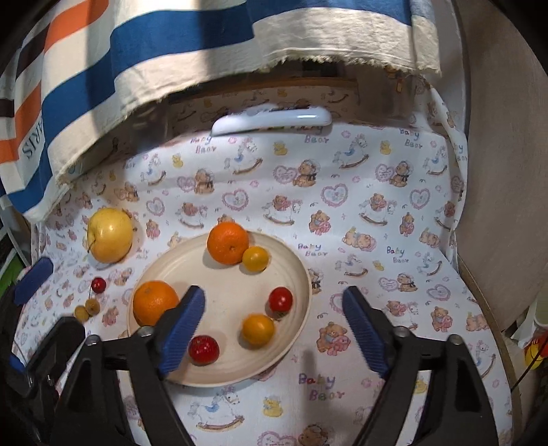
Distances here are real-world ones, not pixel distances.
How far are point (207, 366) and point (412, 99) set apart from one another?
0.378 metres

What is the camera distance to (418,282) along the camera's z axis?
222 mm

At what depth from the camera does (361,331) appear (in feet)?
0.274

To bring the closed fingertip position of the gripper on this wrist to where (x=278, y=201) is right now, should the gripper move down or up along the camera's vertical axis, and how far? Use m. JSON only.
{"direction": "up", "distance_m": 0.075}

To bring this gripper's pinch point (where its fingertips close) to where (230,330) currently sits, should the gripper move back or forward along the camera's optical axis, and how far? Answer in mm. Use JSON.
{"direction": "forward", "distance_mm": 51}

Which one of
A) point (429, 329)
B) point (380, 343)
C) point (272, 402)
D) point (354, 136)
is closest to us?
point (380, 343)

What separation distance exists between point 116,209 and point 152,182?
89mm

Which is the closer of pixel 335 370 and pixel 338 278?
pixel 335 370

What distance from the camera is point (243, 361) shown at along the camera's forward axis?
0.502 feet

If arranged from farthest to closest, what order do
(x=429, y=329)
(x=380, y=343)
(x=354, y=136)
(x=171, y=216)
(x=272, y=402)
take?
(x=171, y=216)
(x=354, y=136)
(x=429, y=329)
(x=272, y=402)
(x=380, y=343)

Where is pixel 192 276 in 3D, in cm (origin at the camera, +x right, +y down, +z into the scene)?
(-9.9, 5.5, 24.0)

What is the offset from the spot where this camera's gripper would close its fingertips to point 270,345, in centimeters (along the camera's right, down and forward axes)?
(-0.4, 6.1, 3.3)

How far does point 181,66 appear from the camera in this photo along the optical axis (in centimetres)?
16.2

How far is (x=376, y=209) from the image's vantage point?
262mm

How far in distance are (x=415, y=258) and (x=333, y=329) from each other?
184 millimetres

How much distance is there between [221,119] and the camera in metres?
0.224

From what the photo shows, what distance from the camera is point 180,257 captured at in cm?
25.6

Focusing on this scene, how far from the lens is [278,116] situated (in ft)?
0.671

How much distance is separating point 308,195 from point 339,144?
0.079m

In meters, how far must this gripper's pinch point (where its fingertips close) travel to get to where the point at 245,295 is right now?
0.094

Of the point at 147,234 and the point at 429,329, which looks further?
the point at 147,234

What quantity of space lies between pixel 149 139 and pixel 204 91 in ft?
0.472

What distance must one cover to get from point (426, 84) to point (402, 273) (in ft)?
0.900

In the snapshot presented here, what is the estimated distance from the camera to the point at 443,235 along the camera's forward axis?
0.820 feet

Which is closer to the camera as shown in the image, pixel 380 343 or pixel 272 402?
pixel 380 343

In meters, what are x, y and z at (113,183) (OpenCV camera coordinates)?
(-0.257, -0.076, 0.259)

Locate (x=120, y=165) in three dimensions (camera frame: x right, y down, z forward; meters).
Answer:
(-0.236, -0.100, 0.249)
